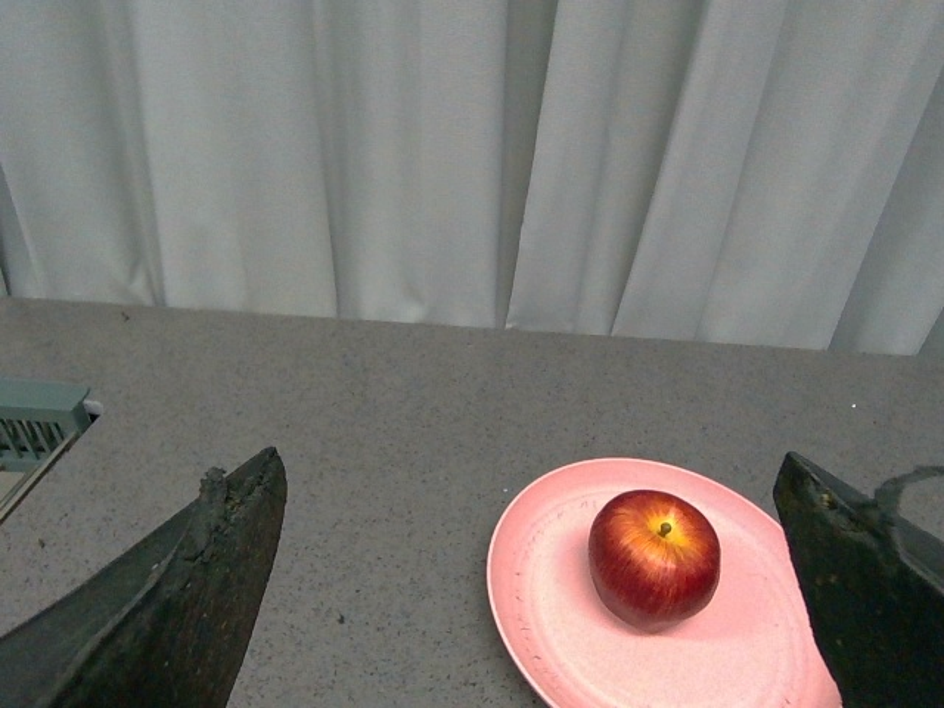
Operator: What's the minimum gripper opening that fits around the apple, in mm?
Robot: 77
